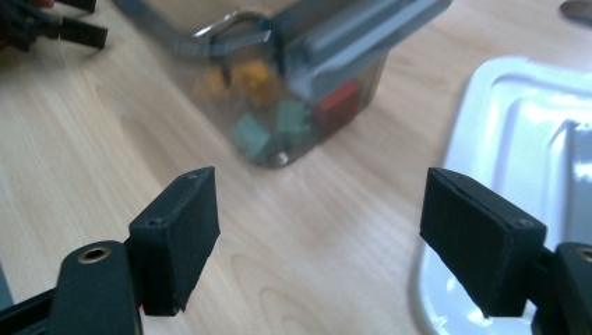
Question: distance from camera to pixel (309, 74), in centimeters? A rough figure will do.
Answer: 12 centimeters.

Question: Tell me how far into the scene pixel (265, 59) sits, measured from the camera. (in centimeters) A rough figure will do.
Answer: Somewhere near 12 centimeters.

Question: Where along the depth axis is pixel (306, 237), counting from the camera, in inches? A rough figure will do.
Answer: I'd say 8 inches.

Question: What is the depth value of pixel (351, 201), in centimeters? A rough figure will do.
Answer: About 21 centimeters from the camera.

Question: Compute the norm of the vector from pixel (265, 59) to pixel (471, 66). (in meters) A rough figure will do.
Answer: They're about 0.23 meters apart.

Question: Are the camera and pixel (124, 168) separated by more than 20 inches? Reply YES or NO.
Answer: NO

